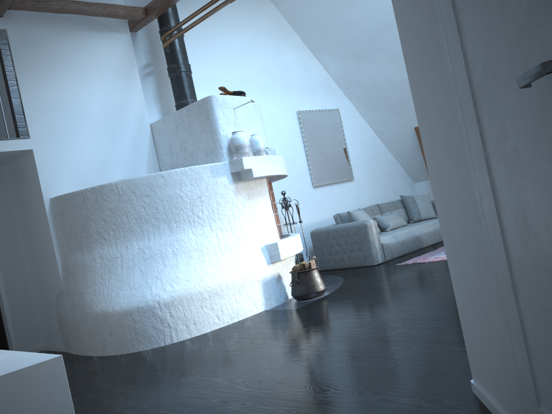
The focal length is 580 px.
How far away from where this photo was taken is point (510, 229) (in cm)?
163

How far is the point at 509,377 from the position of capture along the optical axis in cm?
198

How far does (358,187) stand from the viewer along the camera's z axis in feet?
31.6

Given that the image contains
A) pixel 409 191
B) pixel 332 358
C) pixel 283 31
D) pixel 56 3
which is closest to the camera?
pixel 332 358

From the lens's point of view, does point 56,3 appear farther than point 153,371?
Yes

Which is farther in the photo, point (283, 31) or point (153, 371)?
point (283, 31)

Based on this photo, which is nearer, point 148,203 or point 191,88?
point 148,203

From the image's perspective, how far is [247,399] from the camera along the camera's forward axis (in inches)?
125

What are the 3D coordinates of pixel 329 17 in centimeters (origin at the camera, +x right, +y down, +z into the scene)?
(80, -282, 866)

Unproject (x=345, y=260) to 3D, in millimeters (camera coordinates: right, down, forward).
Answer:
(955, 729, 7949)

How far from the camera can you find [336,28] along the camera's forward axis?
877 centimetres

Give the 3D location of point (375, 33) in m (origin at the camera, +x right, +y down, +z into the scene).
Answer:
(1.46, -2.56, 8.53)

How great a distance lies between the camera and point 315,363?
358 cm

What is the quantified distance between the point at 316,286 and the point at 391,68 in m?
4.30

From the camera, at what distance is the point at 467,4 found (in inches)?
62.8

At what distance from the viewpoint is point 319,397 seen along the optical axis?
9.66 ft

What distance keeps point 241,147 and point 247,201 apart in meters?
0.59

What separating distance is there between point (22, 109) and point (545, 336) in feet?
18.8

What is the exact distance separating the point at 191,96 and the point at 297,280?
261 cm

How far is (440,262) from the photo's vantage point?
6.62 m

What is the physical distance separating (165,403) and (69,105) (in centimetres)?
398

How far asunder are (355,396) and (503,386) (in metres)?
0.92

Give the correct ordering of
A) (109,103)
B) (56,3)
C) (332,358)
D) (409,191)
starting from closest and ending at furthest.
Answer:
(332,358) < (56,3) < (109,103) < (409,191)
